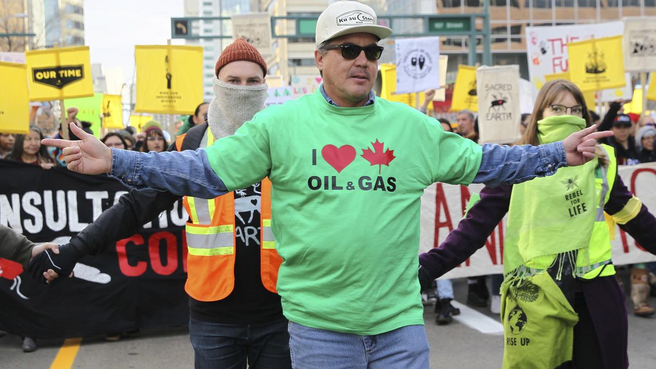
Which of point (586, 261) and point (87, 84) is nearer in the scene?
point (586, 261)

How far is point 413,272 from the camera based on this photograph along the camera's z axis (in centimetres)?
253

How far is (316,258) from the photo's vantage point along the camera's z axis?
2.42 meters

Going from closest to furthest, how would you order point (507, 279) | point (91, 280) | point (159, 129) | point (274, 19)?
point (507, 279) → point (91, 280) → point (159, 129) → point (274, 19)

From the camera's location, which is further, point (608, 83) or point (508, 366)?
point (608, 83)

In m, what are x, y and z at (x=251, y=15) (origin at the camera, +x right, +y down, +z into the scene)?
(-1.63, -3.62, 16.22)

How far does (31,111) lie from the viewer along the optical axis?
14633 mm

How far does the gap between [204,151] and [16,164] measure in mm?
5217

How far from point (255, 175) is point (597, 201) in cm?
186

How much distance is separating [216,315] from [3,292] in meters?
4.51

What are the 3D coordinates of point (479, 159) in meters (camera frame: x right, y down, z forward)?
(0.53, -0.09, 2.65)

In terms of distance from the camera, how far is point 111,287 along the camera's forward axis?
23.0ft

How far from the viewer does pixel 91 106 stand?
1519 cm

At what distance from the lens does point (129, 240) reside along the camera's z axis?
7.06 metres

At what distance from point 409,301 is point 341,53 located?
2.80 feet

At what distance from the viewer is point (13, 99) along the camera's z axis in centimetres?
961

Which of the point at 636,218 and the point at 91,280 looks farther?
the point at 91,280

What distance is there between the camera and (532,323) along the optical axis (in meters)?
3.41

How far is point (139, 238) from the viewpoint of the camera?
7.13m

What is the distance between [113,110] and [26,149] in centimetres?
963

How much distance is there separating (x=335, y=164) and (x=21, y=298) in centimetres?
531

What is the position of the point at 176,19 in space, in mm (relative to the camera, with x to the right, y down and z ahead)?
(-4460, -4868, 22328)

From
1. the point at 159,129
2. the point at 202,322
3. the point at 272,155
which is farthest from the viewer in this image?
the point at 159,129
